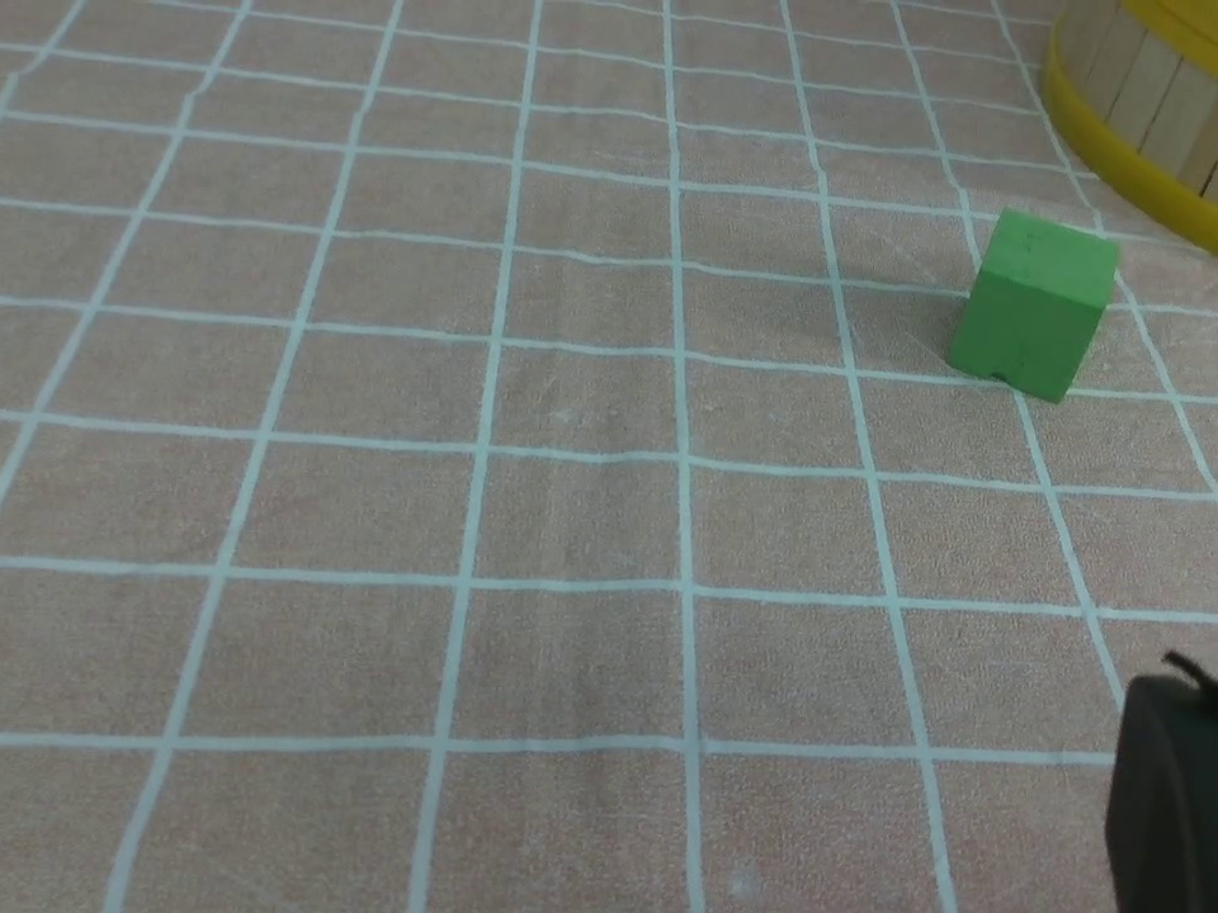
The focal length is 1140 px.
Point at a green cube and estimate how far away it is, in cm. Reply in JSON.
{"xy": [1043, 289], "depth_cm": 30.1}
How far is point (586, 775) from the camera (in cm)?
21.8
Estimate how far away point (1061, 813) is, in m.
0.231
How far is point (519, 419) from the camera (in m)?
0.279
